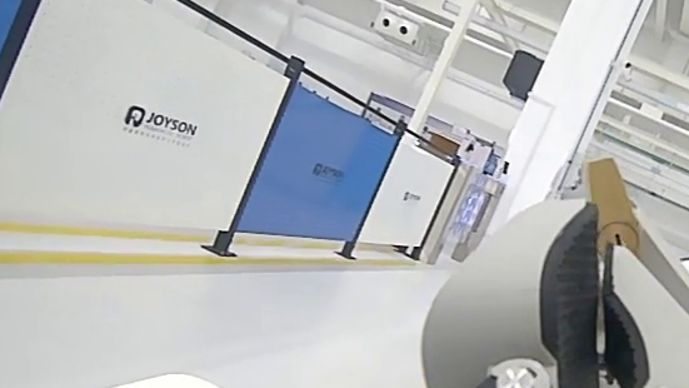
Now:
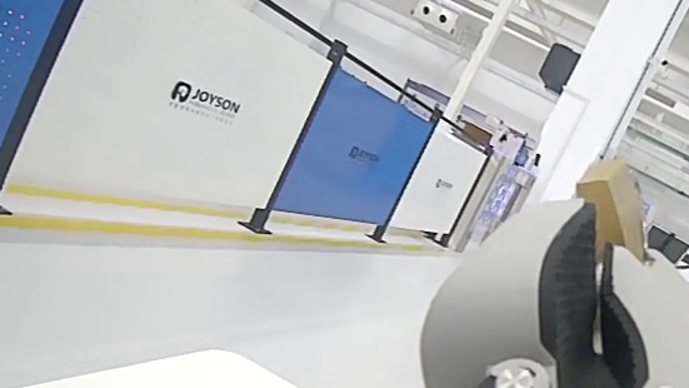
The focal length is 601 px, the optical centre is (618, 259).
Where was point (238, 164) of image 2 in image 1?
[198, 187]
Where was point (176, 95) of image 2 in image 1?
[130, 120]
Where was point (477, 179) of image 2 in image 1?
[445, 190]
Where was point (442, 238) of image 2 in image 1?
[412, 251]
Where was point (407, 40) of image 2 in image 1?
[367, 53]
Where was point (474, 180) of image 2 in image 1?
[443, 191]
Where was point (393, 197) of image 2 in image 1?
[360, 212]
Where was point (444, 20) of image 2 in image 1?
[405, 32]
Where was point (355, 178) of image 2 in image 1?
[320, 195]
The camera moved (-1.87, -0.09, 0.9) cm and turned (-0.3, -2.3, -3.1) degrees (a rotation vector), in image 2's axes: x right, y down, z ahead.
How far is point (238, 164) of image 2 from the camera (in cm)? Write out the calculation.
Match in image 1: (198, 187)
Lens distortion: too large to triangulate
Depth by eye: about 300.0 cm
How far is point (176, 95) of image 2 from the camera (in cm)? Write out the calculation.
Match in image 1: (130, 120)
Lens distortion: too large to triangulate
Depth by eye: about 246.3 cm
